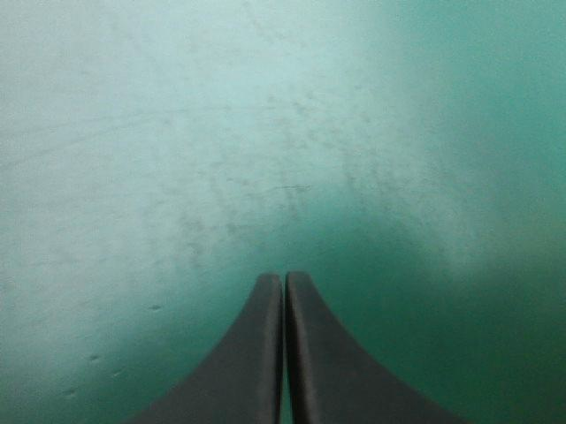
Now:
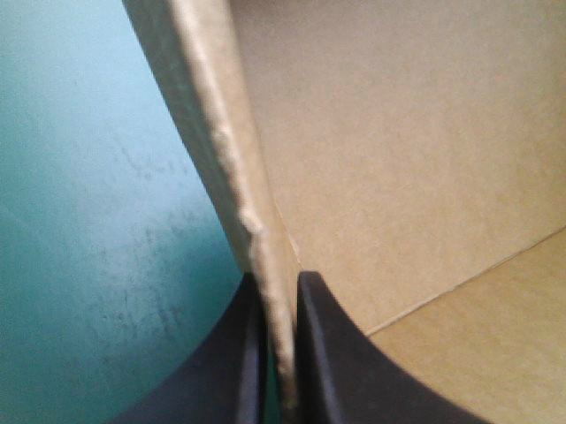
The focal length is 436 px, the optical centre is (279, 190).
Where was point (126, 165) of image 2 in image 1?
[256, 30]
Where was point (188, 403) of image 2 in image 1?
on the gripper
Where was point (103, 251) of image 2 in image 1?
[241, 110]
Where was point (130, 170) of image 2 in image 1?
[260, 36]
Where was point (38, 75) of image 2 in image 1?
out of view
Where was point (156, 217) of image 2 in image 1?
[289, 92]
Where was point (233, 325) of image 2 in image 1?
on the gripper
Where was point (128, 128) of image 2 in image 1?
out of view
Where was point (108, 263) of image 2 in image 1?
[246, 125]
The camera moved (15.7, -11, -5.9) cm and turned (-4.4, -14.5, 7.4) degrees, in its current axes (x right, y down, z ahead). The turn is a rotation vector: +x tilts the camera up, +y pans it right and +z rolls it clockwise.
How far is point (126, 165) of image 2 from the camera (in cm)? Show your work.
Same point in image 1: (256, 30)
Lens distortion: small
With the camera's turn undone = (256, 30) rotated by (4.4, 14.5, -7.4) degrees = (344, -14)
Shift in x = 344 - 126 = 218 px
Pixels from centre = 344 - 279 = 65 px
Depth = (focal length * move right - pixels from centre * move ahead) / shift = (436 * 15.7 - 65 * (-5.9)) / 218 = (6845.2 - (-383.5)) / 218 = 7228.7 / 218 = 33.2 cm
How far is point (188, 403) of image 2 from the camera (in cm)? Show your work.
Same point in image 1: it moves with the camera, so can't triangulate
Estimated depth ≈ 6.3 cm
